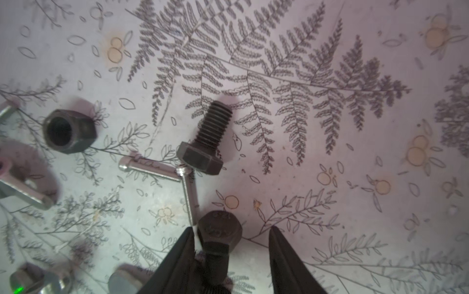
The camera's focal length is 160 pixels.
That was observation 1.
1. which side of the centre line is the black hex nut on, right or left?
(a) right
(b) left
b
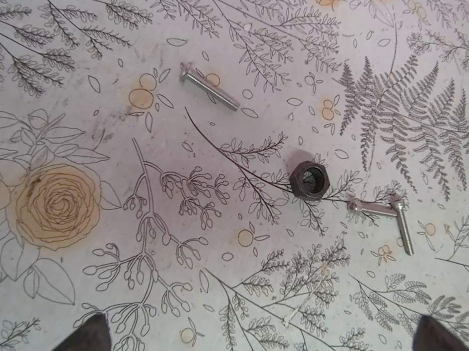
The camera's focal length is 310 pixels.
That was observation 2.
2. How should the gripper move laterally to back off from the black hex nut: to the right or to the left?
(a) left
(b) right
a
